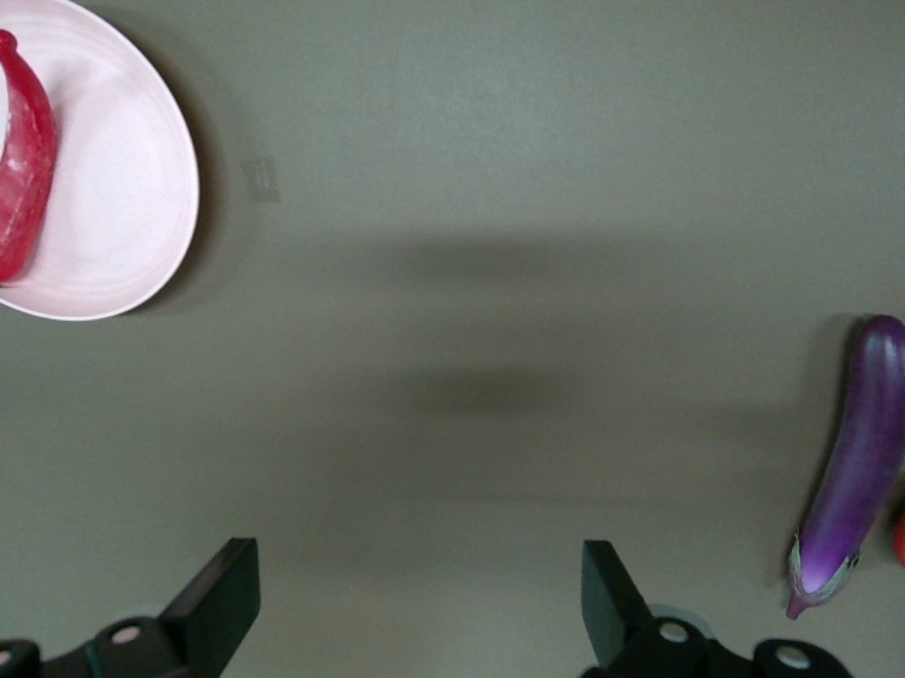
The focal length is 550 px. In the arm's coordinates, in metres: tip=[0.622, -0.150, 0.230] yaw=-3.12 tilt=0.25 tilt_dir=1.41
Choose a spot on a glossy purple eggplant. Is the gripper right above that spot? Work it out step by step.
Glossy purple eggplant: at (868, 452)
Spot straight below the gripper: (456, 325)
Gap right in the image ≈ 0.284 m
Gap up in the image ≈ -0.084 m
Image right, in the arm's axes = (cos(yaw), sin(yaw)) = (cos(-3.12), sin(-3.12)) = (-1.000, -0.022)
Image up, in the arm's axes = (-sin(yaw), cos(yaw)) = (0.022, -1.000)
Move = gap right × image right + gap up × image up = 0.284 × (-1.000, -0.022) + (-0.084) × (0.022, -1.000) = (-0.286, 0.078) m
Target = tip + move = (0.622, -0.150) + (-0.286, 0.078) = (0.336, -0.072) m
Length of the move = √((-0.286)² + 0.078²) = 0.296 m
Lined up (within 0.02 m)? 0.296 ≥ 0.02, so no
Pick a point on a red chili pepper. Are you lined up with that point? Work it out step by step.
Red chili pepper: at (30, 149)
Spot straight below the gripper: (456, 325)
Gap right in the image ≈ -0.261 m
Gap up in the image ≈ 0.122 m
Image right, in the arm's axes = (cos(yaw), sin(yaw)) = (cos(-3.12), sin(-3.12)) = (-1.000, -0.022)
Image up, in the arm's axes = (-sin(yaw), cos(yaw)) = (0.022, -1.000)
Move = gap right × image right + gap up × image up = -0.261 × (-1.000, -0.022) + 0.122 × (0.022, -1.000) = (0.264, -0.116) m
Target = tip + move = (0.622, -0.150) + (0.264, -0.116) = (0.886, -0.266) m
Length of the move = √(0.264² + (-0.116)²) = 0.288 m
Lined up (within 0.02 m)? 0.288 ≥ 0.02, so no
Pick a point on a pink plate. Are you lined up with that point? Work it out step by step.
Pink plate: at (118, 232)
Spot straight below the gripper: (456, 325)
Gap right in the image ≈ -0.229 m
Gap up in the image ≈ 0.068 m
Image right, in the arm's axes = (cos(yaw), sin(yaw)) = (cos(-3.12), sin(-3.12)) = (-1.000, -0.022)
Image up, in the arm's axes = (-sin(yaw), cos(yaw)) = (0.022, -1.000)
Move = gap right × image right + gap up × image up = -0.229 × (-1.000, -0.022) + 0.068 × (0.022, -1.000) = (0.230, -0.063) m
Target = tip + move = (0.622, -0.150) + (0.230, -0.063) = (0.852, -0.213) m
Length of the move = √(0.230² + (-0.063)²) = 0.238 m
Lined up (within 0.02 m)? 0.238 ≥ 0.02, so no
